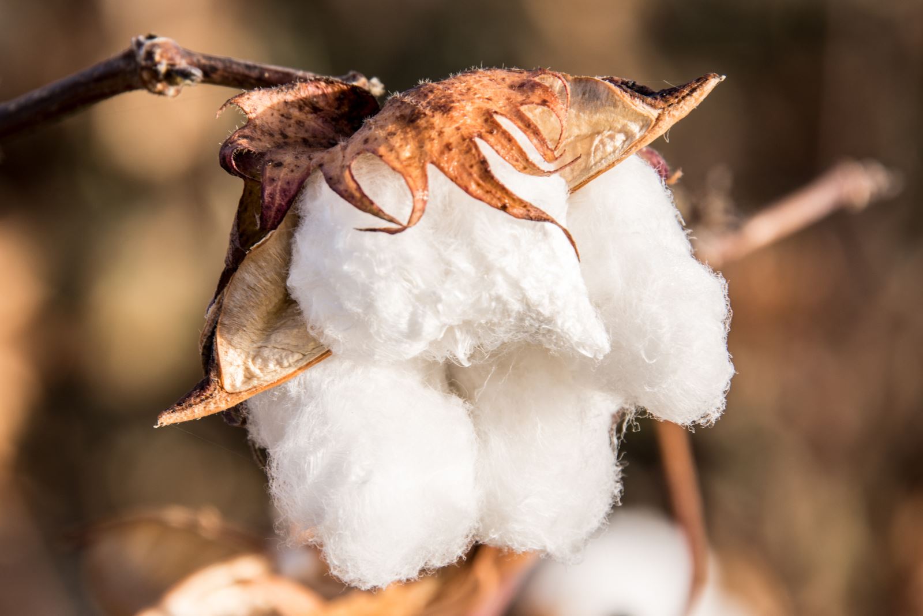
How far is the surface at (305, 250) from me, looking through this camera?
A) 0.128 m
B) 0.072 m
A
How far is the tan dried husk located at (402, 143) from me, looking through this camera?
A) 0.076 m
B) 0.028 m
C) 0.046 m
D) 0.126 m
D
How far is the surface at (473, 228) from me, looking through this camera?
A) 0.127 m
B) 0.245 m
A
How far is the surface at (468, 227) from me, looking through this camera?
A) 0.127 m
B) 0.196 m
A
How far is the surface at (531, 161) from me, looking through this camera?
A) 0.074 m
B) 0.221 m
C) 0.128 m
C
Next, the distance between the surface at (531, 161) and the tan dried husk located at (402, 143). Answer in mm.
17 mm
